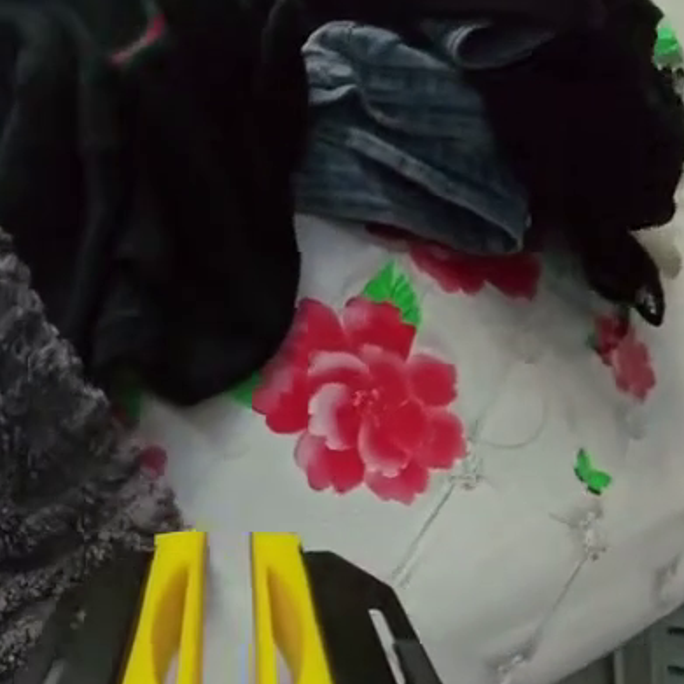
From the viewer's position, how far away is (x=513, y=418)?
16.76 inches

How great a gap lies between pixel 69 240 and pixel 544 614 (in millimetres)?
454

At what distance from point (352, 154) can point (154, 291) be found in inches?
8.72

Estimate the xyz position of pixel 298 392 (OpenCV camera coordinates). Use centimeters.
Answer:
(-3.1, 3.5, 35.4)

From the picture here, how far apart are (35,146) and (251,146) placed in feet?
0.486

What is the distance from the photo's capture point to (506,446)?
1.342 feet

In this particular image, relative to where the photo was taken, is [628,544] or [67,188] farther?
[628,544]

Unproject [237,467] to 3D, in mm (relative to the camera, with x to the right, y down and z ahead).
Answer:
(-68, 81, 312)

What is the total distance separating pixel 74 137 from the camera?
0.299 metres

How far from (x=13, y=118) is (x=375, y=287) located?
29.5 centimetres

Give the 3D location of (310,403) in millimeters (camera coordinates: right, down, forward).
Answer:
(-22, 43, 354)

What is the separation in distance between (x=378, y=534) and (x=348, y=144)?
1.020 feet

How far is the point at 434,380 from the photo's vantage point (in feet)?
1.334

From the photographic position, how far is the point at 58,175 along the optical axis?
296 mm

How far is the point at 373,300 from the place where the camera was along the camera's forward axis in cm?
41.7

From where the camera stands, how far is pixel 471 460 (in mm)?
388

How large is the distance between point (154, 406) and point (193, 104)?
0.213 metres

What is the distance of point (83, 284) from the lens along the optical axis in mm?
268

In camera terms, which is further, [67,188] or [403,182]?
[403,182]

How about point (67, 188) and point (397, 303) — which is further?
point (397, 303)

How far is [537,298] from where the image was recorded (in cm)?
50.8
